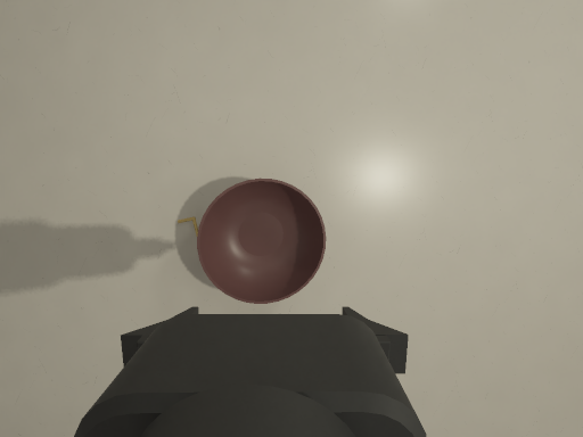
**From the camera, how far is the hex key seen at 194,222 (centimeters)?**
The depth is 37 cm.

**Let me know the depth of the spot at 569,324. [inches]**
Estimated at 20 in.

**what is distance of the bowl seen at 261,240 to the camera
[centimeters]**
39 cm from the camera.

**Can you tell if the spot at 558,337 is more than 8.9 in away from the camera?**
yes

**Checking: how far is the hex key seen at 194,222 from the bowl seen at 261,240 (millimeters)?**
Looks like 87 mm.

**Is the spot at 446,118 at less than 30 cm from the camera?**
no

